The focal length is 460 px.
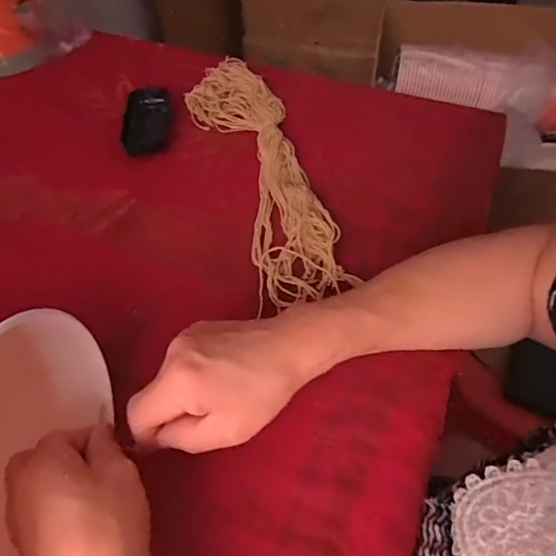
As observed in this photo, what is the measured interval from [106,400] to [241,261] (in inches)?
6.73

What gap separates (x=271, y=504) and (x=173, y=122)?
1.437 ft

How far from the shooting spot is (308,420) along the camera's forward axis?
0.347m

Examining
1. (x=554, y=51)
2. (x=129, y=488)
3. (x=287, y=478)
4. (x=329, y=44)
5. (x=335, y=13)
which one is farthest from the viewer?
(x=329, y=44)

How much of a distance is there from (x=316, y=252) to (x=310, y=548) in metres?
0.225

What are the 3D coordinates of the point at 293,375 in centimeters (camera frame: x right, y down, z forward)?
(0.9, 6.0, 29.6)

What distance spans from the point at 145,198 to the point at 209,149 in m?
0.101

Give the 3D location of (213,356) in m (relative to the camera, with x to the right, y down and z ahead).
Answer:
(-0.040, 0.047, 0.285)

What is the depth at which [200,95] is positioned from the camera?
580mm

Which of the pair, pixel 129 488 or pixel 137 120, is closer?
pixel 129 488

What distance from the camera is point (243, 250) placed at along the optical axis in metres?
0.441

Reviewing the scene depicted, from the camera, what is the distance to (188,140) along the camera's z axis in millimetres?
548

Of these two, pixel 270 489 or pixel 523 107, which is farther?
pixel 523 107

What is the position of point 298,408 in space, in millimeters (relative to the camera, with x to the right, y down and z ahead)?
(14, 95, 352)

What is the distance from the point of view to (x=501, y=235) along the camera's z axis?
1.173 feet

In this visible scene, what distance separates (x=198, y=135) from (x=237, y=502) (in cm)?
40.3

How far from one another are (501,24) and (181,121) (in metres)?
0.968

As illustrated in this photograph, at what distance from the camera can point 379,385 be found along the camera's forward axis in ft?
1.186

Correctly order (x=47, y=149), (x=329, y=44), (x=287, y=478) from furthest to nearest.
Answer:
1. (x=329, y=44)
2. (x=47, y=149)
3. (x=287, y=478)

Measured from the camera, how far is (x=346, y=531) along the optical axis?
0.311m

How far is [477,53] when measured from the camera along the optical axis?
39.01 inches

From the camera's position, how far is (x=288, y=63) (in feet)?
4.771
